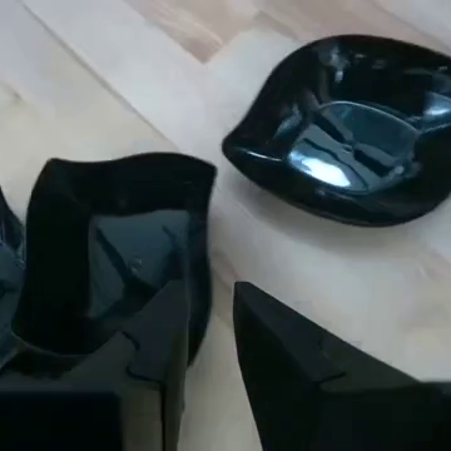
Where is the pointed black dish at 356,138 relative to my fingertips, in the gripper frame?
6.6 cm to the right, 3.0 cm up, 7.4 cm forward
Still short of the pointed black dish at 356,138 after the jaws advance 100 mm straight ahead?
no
